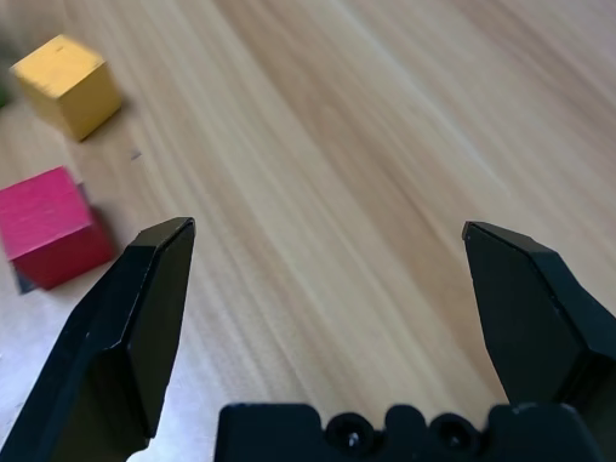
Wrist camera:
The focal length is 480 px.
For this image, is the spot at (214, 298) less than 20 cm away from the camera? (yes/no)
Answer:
No
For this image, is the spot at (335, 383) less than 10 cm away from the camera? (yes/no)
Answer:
No
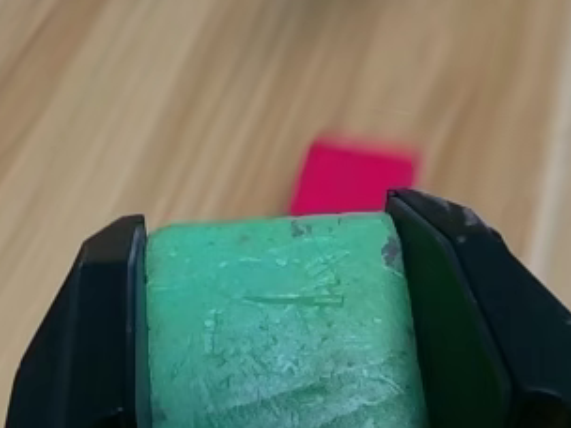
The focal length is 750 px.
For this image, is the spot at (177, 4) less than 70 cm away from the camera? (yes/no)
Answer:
Yes
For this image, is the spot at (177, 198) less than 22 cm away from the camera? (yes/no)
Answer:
No
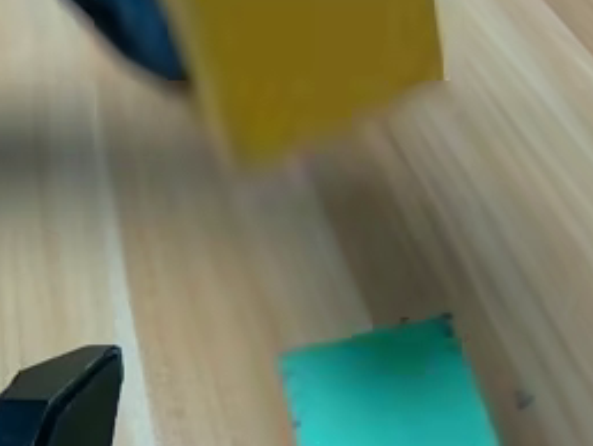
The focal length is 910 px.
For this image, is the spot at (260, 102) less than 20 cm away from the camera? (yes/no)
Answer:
Yes
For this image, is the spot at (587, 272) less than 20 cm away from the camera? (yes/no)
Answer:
No
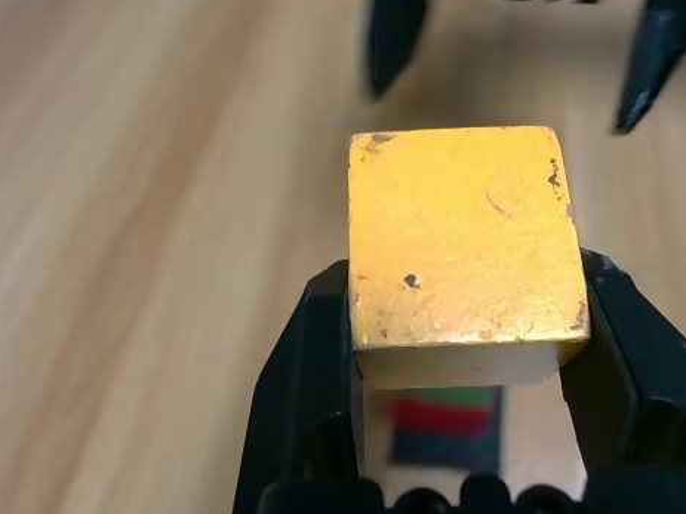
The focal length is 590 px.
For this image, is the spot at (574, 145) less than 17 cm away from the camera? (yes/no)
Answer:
No
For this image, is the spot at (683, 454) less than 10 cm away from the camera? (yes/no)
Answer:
Yes
